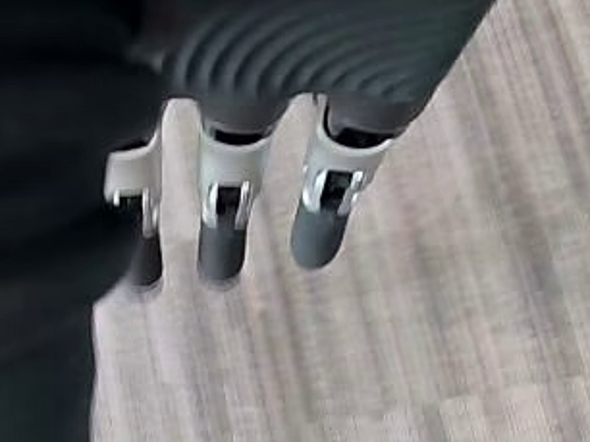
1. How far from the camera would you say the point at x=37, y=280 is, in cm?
around 5.6 cm
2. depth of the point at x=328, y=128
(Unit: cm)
around 14.1 cm
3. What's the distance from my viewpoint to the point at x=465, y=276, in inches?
around 23.4 in
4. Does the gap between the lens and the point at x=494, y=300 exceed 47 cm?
yes
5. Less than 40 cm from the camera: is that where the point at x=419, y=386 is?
no
